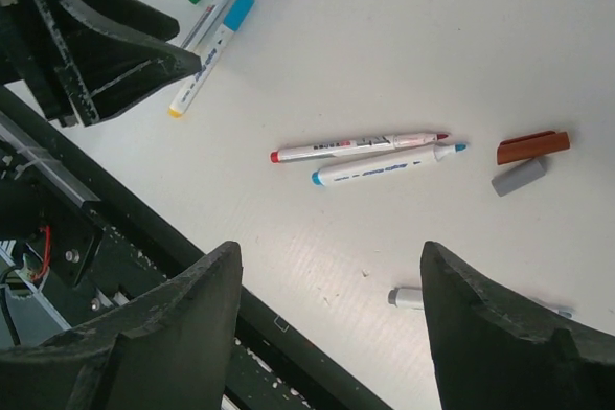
Input: In which direction, rightward or leftward from the camera, would a sideways sweep of the pen at 370,144 bring it into contact with the blue cap at 242,6?
A) rightward B) leftward
Output: B)
Input: Turn this photo 90° to the right: does the blue cap at 242,6 end up below or above the pen at 370,144?
A) above B) below
Output: A)
